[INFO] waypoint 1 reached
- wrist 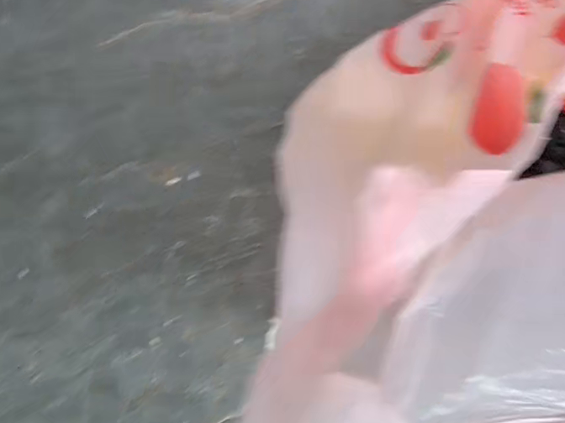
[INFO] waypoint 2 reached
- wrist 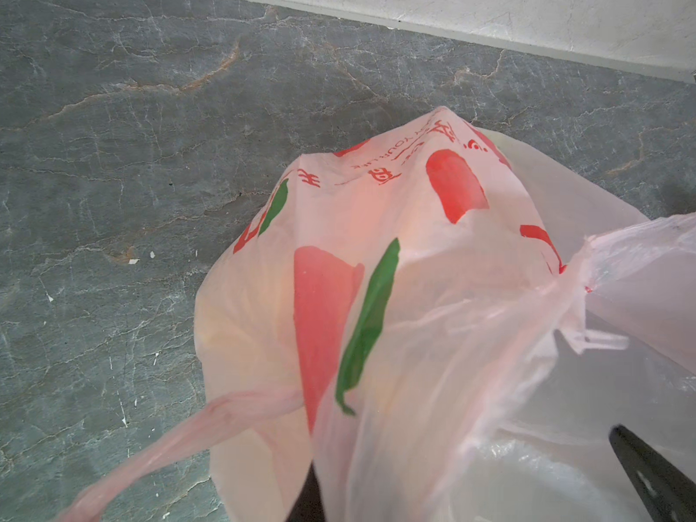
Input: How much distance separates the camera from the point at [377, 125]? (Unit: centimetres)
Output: 31.6 cm
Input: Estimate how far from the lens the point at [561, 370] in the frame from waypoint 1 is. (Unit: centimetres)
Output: 26.4 cm
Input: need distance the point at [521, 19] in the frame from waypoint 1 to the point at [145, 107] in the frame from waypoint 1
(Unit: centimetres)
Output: 29.8 cm
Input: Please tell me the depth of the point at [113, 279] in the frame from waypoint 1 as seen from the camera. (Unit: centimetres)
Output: 42.6 cm
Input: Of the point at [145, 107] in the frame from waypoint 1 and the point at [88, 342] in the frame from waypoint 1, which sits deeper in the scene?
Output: the point at [145, 107] in the frame from waypoint 1
